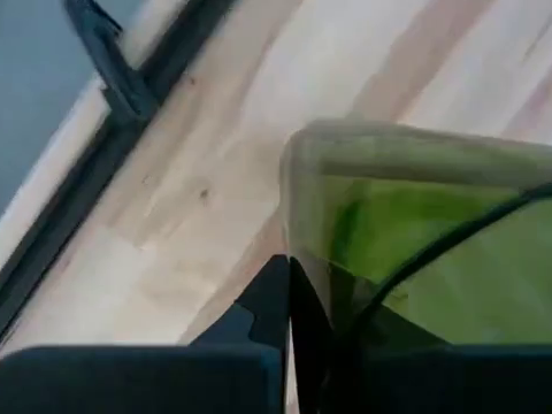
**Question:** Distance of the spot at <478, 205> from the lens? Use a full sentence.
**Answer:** Looking through the camera, the spot at <478, 205> is about 9.9 in away.

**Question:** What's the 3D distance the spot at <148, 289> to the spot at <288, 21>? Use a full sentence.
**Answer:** The segment joining the spot at <148, 289> and the spot at <288, 21> has a length of 7.5 in.

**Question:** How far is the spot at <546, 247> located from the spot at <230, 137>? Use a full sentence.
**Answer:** The distance separating the spot at <546, 247> and the spot at <230, 137> is roughly 8.9 in.

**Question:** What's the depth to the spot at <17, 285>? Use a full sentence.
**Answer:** From the lens, the spot at <17, 285> is about 8.8 in away.

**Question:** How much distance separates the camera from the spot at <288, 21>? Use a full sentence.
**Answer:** In camera coordinates, the spot at <288, 21> has a depth of 9.0 in.

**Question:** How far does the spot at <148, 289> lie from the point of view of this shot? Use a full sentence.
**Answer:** Seen from the camera, the spot at <148, 289> lies at a depth of 9.5 in.

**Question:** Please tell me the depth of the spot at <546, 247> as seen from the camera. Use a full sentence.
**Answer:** The spot at <546, 247> lies at roughly 10.1 in from the camera.

